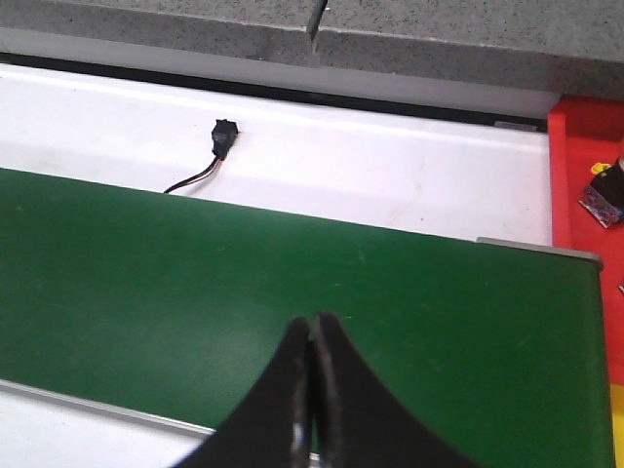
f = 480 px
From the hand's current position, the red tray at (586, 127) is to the right.
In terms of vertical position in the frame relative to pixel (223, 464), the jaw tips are further up.
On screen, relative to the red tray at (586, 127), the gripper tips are lower.
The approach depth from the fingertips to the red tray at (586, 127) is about 33.9 cm.
